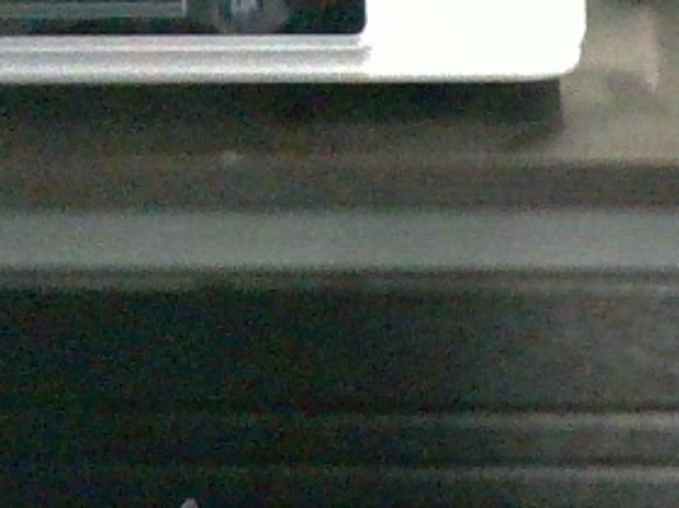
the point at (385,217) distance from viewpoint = 297 mm
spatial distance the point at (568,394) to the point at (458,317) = 45 mm
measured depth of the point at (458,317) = 305 mm
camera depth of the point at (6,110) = 340 mm
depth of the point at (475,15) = 294 mm
